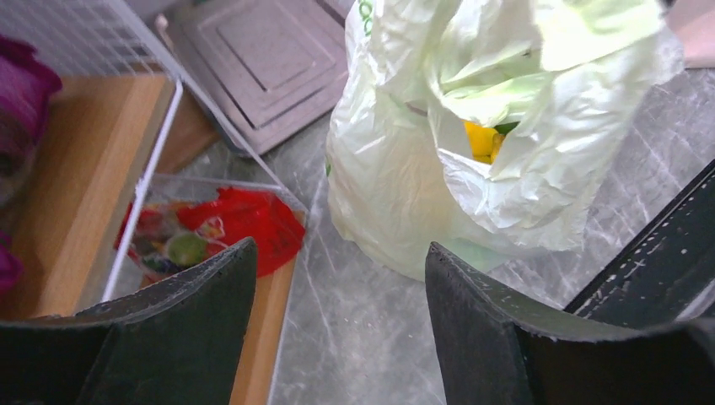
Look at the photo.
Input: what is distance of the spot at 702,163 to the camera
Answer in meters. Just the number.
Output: 0.389
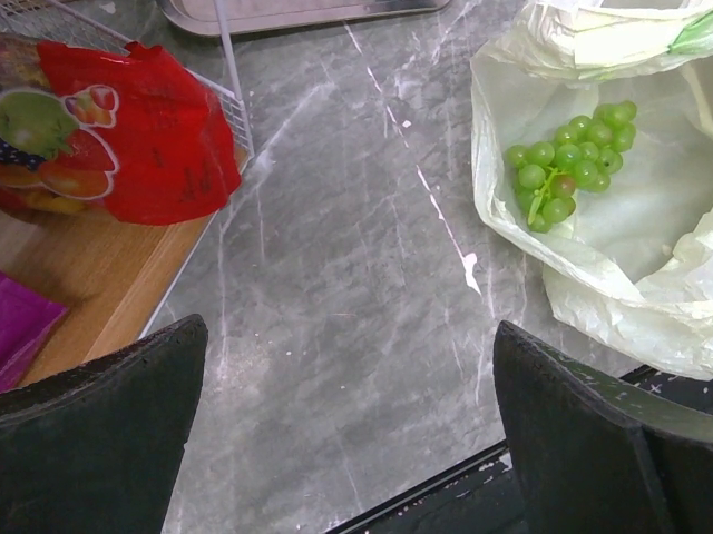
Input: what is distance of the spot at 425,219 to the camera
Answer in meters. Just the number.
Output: 0.379
